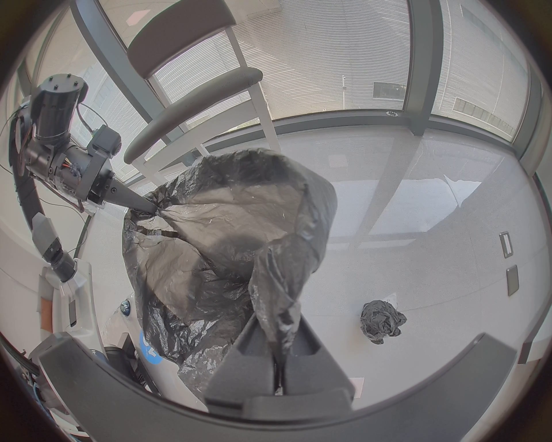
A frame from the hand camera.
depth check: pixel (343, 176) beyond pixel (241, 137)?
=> No.
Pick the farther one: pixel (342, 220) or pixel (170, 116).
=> Pixel (342, 220).
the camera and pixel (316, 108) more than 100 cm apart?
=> No.
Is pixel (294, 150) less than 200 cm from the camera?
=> Yes.
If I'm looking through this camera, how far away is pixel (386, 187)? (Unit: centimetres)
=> Around 48.0 cm.
